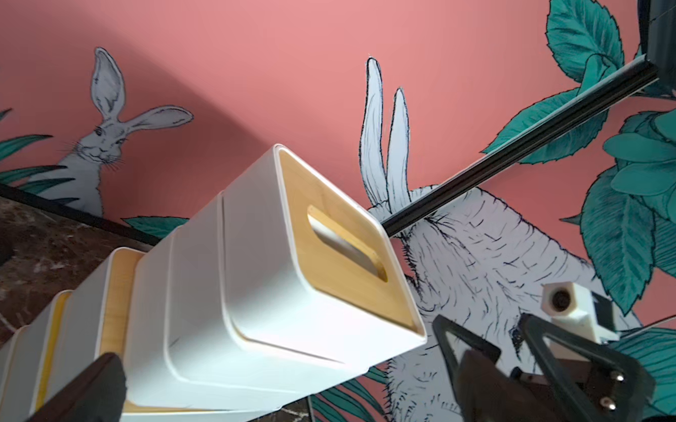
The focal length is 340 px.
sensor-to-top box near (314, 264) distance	21.5 cm
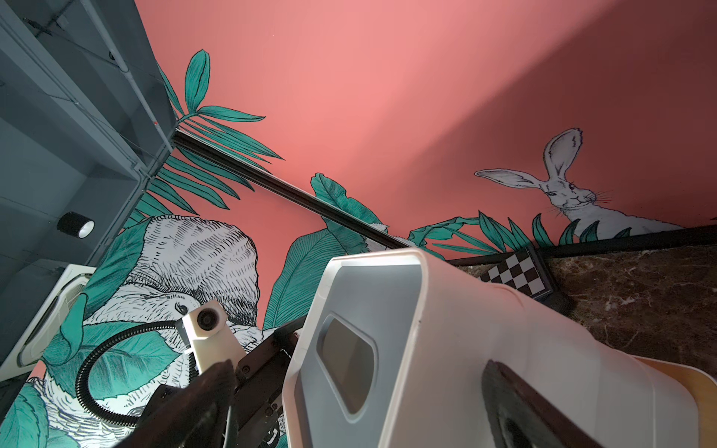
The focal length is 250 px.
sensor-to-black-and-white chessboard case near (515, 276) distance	59.9 cm
